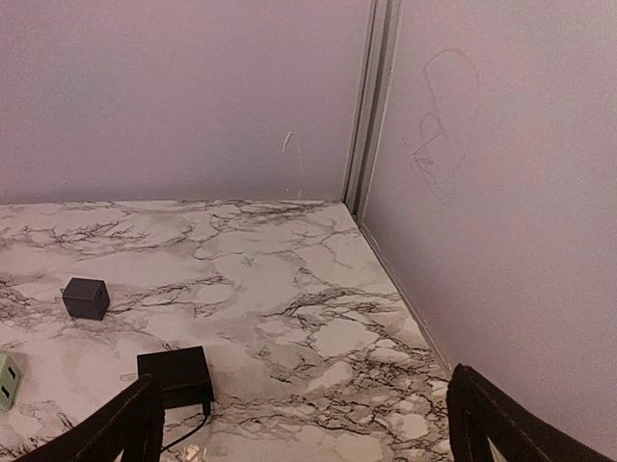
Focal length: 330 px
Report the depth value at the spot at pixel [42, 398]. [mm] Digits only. 171
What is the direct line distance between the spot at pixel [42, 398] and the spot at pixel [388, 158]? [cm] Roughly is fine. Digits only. 47
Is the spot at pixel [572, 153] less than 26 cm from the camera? yep
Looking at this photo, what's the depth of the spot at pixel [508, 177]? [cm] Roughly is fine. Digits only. 23
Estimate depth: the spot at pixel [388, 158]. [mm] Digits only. 439
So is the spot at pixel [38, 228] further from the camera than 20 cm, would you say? yep
